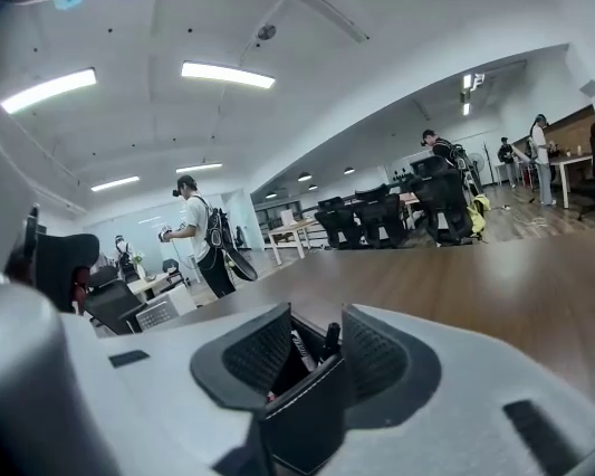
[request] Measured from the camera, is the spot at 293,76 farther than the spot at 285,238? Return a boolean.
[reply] false
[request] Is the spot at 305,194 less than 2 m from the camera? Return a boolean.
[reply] false
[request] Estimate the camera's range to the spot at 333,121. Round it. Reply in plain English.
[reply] The z-distance from the camera to the spot at 333,121 is 2.6 m.
